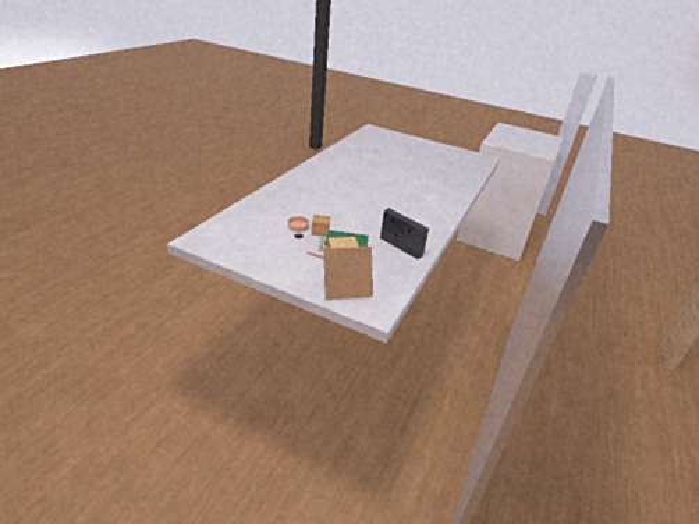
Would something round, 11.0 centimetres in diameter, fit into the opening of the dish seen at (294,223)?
Nope.
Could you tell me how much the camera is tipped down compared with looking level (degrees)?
Approx. 35 degrees.
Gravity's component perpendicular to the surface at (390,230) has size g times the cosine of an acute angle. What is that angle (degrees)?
Approx. 90 degrees.
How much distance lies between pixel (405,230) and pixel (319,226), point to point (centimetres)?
Approx. 21.2 centimetres.
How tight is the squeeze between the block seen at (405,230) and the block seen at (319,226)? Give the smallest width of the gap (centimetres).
Approx. 12.9 centimetres.
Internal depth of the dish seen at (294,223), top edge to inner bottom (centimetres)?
Approx. 1.3 centimetres.
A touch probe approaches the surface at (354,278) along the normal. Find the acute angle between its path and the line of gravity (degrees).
Approx. 59 degrees.
